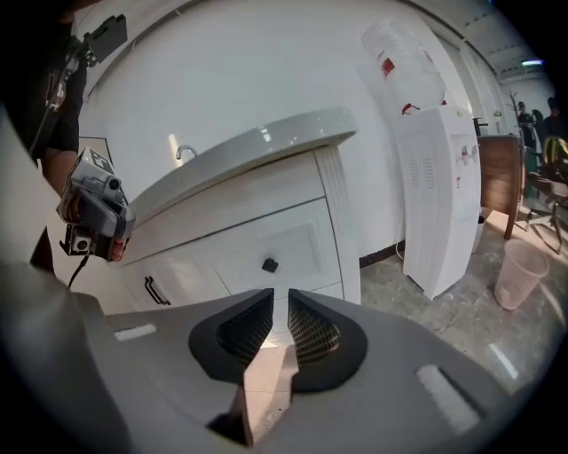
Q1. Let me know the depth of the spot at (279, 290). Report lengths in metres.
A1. About 0.328 metres.

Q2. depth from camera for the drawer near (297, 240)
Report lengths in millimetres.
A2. About 291 millimetres from the camera.

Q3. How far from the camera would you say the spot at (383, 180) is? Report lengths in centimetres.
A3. I'd estimate 67.7 centimetres.

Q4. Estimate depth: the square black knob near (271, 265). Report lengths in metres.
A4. It's roughly 0.291 metres from the lens.

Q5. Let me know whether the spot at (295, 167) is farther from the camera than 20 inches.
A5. nope

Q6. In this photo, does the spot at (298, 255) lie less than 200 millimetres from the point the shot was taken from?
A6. nope

